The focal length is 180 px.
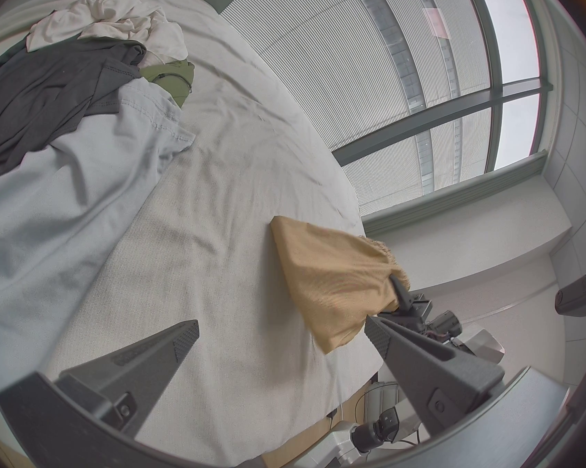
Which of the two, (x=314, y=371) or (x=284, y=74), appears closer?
(x=314, y=371)

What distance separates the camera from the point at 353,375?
0.50 metres

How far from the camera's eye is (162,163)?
0.18 metres

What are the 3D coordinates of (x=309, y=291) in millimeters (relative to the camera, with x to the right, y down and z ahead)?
(24, 81, 245)

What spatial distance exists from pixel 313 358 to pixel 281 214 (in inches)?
13.04

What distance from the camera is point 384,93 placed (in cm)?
98.5

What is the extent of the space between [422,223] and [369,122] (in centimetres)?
128.9

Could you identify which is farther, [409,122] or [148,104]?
[409,122]

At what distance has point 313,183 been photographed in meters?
0.63

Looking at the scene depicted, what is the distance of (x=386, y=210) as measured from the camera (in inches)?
71.04

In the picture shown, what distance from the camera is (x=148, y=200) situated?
16.7 centimetres

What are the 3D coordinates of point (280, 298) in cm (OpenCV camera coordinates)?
(-2.2, 11.9, 32.0)

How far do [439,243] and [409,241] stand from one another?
332 mm

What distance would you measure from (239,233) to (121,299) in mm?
192

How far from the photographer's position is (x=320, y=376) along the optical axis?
34.5 cm

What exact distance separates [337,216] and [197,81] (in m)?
0.69

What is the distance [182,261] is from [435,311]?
2.73 m

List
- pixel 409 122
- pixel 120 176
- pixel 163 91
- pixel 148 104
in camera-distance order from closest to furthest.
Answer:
pixel 120 176, pixel 148 104, pixel 163 91, pixel 409 122

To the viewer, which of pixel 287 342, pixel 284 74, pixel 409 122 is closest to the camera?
pixel 287 342

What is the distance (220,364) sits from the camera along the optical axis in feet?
0.60

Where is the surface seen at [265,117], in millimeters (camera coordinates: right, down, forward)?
(-79, -350, 471)

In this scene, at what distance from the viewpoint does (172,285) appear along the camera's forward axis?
16.8 cm

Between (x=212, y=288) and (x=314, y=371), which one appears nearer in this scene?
(x=212, y=288)
